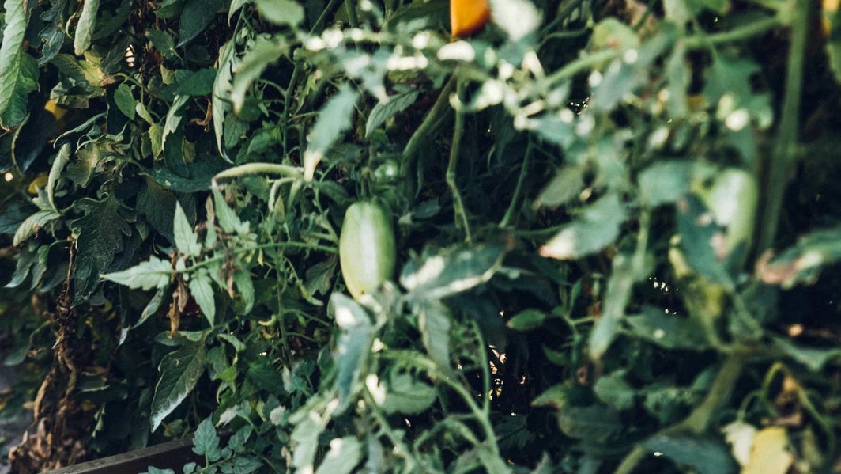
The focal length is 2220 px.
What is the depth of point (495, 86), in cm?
112.5
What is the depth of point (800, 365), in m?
1.128
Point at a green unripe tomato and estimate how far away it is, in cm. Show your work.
Location: (366, 246)
Opposite edges: (358, 298), (369, 200)
Apparent span = √((369 - 358)² + (298 - 200)²) = 99 px
Physical span ≈ 5.6 cm
Depth = focal length × physical span / apparent span = 2220 × 5.6 / 99 = 125.6 cm
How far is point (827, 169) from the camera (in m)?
1.132
